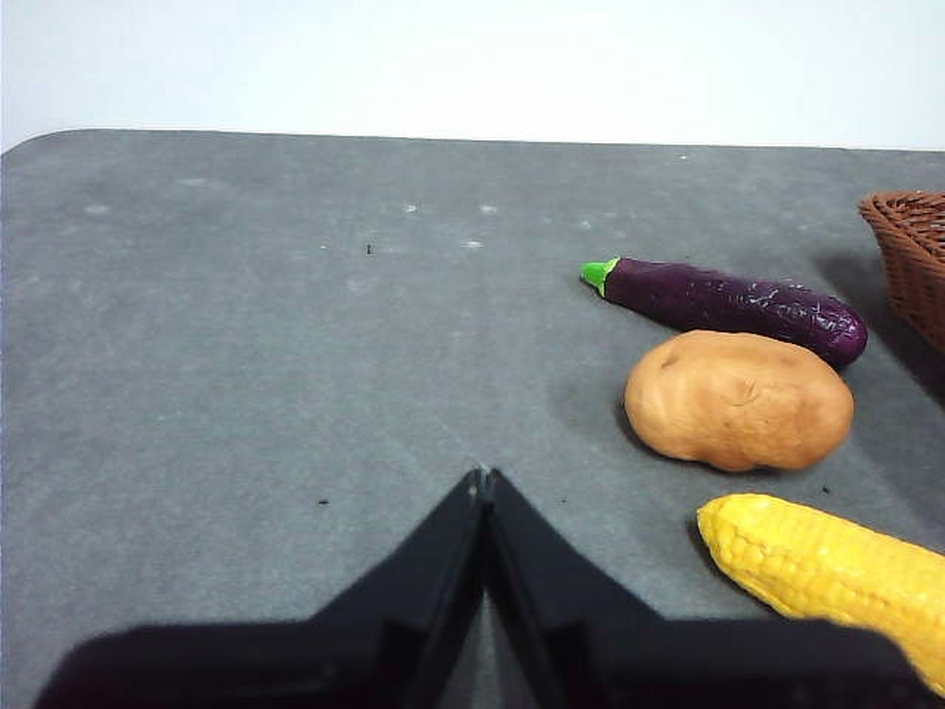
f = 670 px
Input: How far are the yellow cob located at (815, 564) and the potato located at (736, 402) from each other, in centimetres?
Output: 7.4 centimetres
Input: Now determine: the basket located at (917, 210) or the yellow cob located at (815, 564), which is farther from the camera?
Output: the basket
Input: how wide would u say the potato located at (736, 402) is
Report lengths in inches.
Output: 2.4 inches
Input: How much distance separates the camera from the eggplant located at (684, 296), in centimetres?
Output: 39.5 centimetres
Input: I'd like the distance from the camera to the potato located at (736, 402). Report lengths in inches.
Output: 10.9 inches
